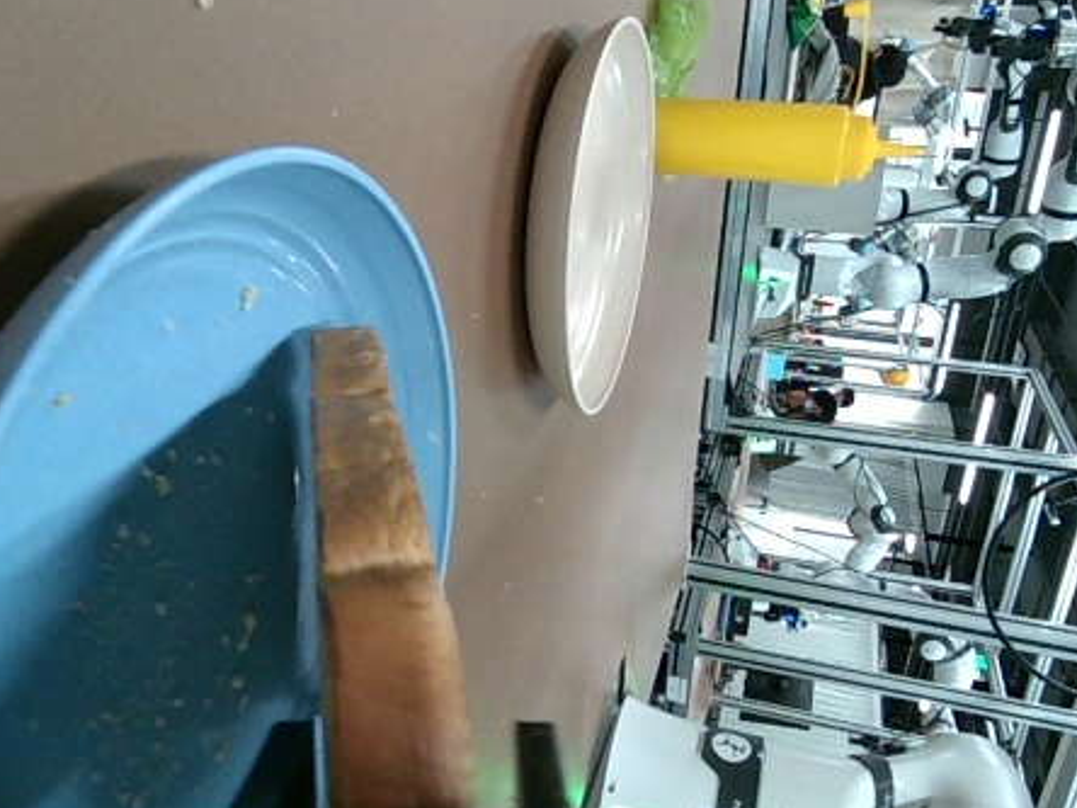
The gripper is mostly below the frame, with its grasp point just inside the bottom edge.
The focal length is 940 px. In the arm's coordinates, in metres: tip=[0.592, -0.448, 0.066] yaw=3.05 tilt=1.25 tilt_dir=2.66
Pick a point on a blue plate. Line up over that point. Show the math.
Blue plate: pixel (90, 639)
Going straight down, the gripper lands at: (103, 690)
Offset right in the image: about 0.000 m
Offset up in the image: about 0.013 m
Image right, in the arm's axes = (cos(yaw), sin(yaw)) = (cos(3.05), sin(3.05)) = (-0.996, 0.091)
Image up, in the arm's axes = (-sin(yaw), cos(yaw)) = (-0.091, -0.996)
Move = offset right * image right + offset up * image up = 0.000 * (-0.996, 0.091) + 0.013 * (-0.091, -0.996) = (-0.001, -0.013) m
Goal = tip + move = (0.592, -0.448) + (-0.001, -0.013) = (0.591, -0.461) m
Distance to move = sqrt((-0.001)^2 + (-0.013)^2) = 0.013 m
Lined up before moving (within 0.02 m)? 0.013 < 0.02, so yes
